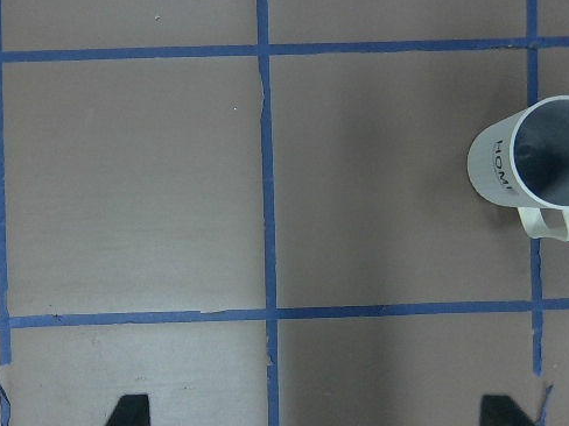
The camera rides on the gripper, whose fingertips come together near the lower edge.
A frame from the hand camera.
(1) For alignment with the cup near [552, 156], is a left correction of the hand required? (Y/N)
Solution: N
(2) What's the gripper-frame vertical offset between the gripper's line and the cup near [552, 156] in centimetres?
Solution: Up 7.2 cm
